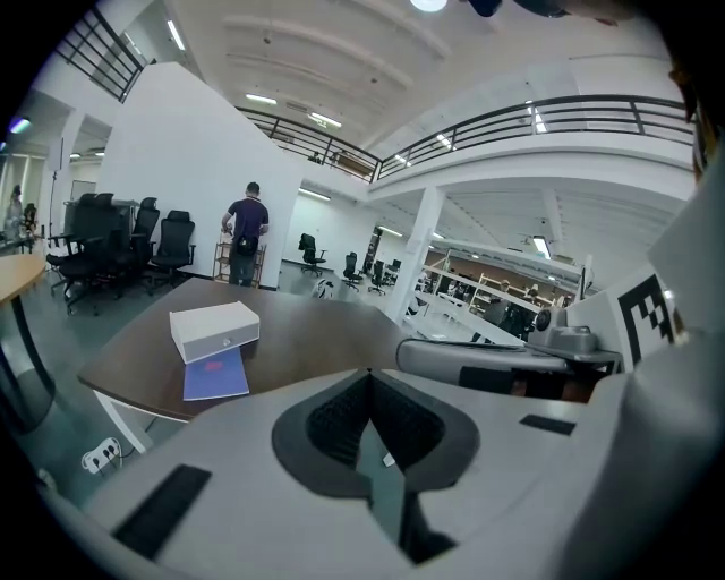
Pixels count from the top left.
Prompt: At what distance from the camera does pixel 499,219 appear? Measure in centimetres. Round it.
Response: 300 cm.

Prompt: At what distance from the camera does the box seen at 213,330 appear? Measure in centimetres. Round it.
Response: 38 cm.

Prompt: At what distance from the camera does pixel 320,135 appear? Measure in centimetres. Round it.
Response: 372 cm.

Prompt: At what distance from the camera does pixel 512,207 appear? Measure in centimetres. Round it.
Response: 233 cm.

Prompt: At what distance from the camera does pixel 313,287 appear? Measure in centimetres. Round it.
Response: 399 cm.

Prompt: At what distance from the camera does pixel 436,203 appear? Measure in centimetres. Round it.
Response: 244 cm.

